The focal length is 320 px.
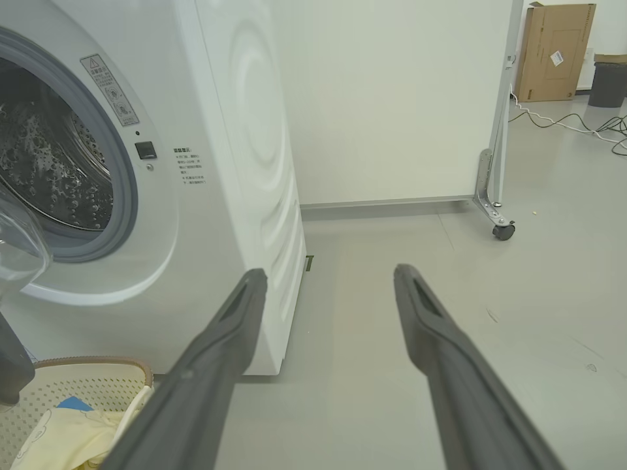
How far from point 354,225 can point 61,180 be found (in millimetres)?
808

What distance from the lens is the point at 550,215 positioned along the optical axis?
1025mm

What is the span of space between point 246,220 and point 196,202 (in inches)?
3.14

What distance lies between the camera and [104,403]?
1.945ft

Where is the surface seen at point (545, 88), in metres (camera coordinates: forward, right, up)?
(2.342, 1.758, 1.116)

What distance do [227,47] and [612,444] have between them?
2.635 feet

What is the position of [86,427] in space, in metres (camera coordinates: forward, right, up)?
(0.489, -0.337, -0.287)

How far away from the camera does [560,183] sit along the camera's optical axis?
3.959 feet

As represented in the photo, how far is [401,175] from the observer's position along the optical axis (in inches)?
40.88

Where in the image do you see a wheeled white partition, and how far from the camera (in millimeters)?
(496, 130), 953 millimeters

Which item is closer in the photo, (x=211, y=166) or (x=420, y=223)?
(x=211, y=166)

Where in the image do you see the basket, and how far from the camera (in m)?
(91, 375), 0.577 m

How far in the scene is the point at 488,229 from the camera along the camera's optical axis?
3.292ft

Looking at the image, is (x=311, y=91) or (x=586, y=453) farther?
(x=311, y=91)

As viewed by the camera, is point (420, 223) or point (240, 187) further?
point (420, 223)

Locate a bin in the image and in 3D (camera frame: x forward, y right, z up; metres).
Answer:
(609, 79), at (2.047, 2.022, 1.068)

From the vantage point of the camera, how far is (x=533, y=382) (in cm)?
56.3

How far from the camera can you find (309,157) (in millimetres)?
1021

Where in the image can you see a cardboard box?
(554, 49)

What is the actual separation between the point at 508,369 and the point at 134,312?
2.223 feet

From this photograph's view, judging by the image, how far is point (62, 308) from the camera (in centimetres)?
57.4
